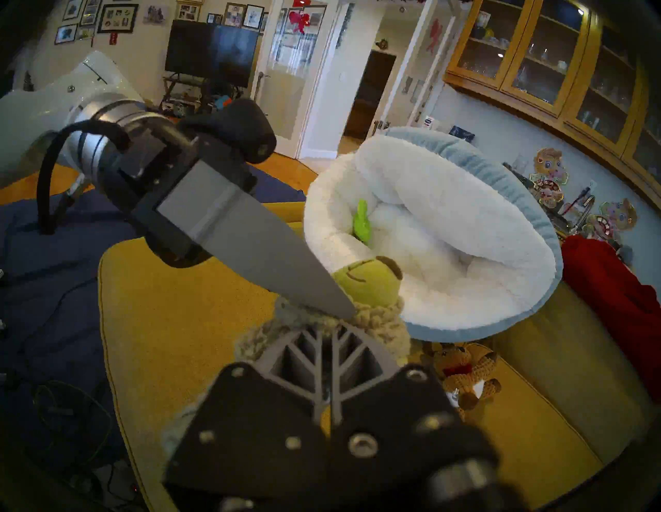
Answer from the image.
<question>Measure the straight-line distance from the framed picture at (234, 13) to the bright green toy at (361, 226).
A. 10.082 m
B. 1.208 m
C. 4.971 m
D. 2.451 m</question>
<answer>C</answer>
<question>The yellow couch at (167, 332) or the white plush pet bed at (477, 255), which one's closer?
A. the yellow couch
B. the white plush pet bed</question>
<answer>A</answer>
